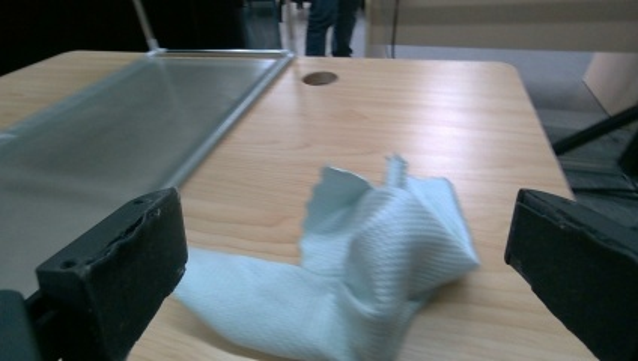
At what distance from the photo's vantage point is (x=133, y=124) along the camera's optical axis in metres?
0.379

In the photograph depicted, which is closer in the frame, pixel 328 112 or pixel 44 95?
pixel 328 112

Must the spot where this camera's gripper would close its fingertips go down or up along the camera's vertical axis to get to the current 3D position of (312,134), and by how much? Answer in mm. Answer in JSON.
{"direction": "up", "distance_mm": 53}

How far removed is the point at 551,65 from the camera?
2.054m

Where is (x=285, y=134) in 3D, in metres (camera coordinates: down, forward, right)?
(-0.047, 0.335, -0.034)

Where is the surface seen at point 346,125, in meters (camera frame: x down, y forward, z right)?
(-0.057, 0.342, 0.030)

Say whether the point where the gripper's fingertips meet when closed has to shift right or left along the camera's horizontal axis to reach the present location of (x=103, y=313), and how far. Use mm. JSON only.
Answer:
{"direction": "left", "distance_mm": 46}

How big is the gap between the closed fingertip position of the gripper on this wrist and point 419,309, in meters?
0.105

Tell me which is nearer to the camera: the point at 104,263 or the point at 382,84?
the point at 104,263

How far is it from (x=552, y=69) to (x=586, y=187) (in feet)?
3.885

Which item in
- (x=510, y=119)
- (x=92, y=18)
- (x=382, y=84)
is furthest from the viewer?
(x=92, y=18)

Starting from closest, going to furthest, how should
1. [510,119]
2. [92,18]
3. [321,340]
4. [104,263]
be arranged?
[104,263] → [321,340] → [510,119] → [92,18]

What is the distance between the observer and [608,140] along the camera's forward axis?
1370 millimetres

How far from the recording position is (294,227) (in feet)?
0.770

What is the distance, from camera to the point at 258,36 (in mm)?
1858

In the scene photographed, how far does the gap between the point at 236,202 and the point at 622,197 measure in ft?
4.654

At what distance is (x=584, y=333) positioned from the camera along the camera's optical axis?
0.068 meters

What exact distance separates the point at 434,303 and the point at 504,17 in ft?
5.144

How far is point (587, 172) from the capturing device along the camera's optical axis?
1235 millimetres

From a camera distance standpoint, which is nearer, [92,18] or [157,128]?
[157,128]

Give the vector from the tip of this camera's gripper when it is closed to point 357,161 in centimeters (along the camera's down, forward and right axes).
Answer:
(-2.3, 17.9, 2.6)

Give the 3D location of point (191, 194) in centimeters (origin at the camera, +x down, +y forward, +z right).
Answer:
(1.2, 27.1, -10.5)

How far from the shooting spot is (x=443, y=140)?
12.14 inches

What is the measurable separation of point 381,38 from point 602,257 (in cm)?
163.6

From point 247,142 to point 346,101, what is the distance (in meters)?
0.130

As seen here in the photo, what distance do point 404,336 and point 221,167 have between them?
0.676ft

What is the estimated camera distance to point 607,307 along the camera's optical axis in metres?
0.063
